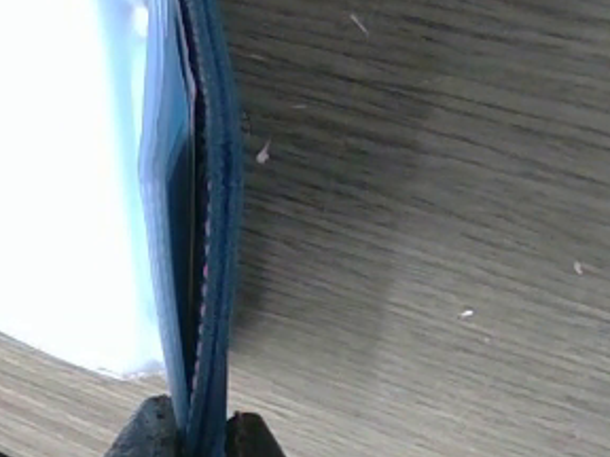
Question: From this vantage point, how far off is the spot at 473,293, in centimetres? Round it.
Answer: 18 cm.

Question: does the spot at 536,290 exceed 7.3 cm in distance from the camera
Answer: Yes.

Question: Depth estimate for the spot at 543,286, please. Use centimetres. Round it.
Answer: 17 cm.

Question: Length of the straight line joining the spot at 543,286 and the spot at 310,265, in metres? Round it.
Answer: 0.05 m.

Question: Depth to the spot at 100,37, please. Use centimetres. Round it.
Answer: 16 cm.

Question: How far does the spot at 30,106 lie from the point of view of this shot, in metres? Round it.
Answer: 0.17 m.

